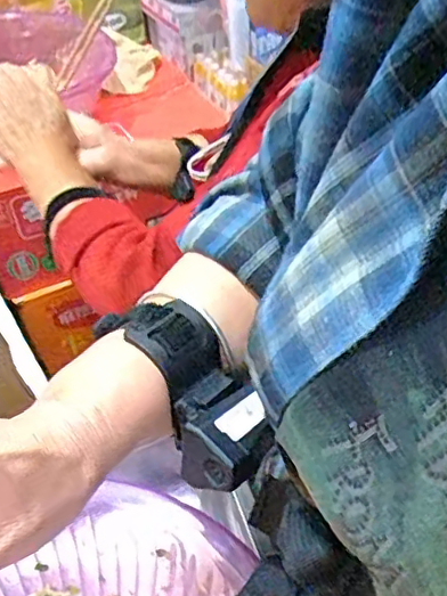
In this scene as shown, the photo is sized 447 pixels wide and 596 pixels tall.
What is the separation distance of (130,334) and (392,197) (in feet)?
0.49

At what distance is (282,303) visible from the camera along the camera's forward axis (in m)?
0.23

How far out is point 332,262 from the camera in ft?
0.68

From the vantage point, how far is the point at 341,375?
0.20 meters

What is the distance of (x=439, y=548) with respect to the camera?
0.493 feet

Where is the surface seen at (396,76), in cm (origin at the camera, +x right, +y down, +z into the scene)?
(5.3, -6.5, 20.8)

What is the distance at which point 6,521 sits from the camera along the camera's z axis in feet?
0.73

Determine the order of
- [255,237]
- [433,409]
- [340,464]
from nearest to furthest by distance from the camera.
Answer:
[433,409]
[340,464]
[255,237]

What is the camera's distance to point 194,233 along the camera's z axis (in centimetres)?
35.9

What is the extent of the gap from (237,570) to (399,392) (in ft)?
0.69

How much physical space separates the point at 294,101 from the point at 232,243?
74mm

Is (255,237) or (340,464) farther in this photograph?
(255,237)

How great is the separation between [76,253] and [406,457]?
19.30 inches

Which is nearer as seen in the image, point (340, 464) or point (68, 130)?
point (340, 464)

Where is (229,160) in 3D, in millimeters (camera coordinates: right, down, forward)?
(8, -126, 647)

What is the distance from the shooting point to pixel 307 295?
0.21 metres

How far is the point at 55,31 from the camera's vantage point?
4.034ft

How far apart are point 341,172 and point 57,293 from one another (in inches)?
38.14

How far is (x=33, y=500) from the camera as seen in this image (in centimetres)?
23.3

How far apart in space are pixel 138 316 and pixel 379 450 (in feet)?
0.50

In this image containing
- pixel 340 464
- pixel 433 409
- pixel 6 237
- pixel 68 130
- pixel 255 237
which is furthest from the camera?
pixel 6 237

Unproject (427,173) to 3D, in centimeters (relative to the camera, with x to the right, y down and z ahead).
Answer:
(5.7, -3.3, 18.7)

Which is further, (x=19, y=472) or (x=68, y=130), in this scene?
(x=68, y=130)
